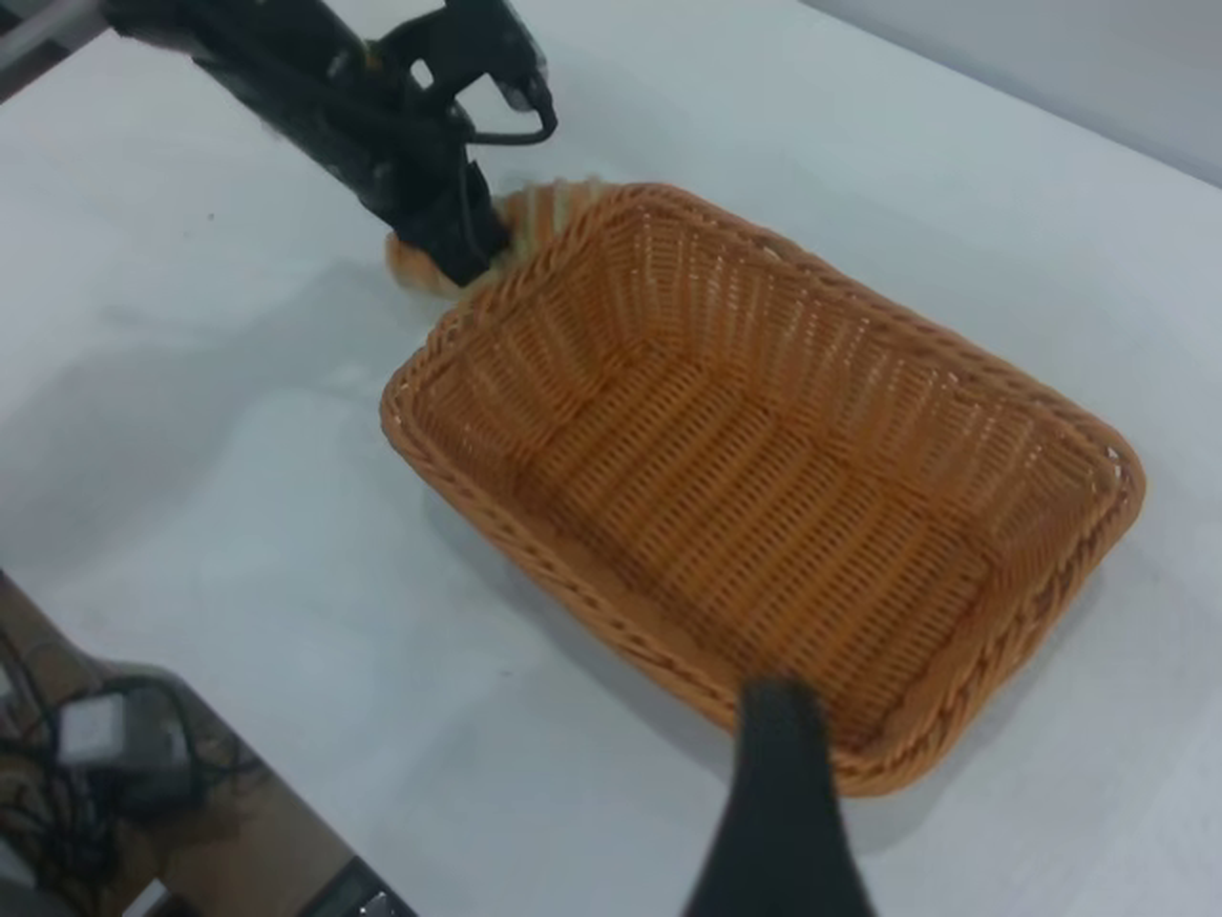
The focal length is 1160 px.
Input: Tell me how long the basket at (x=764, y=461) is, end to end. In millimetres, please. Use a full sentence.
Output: Lengthwise, the basket at (x=764, y=461) comes in at around 295 mm.
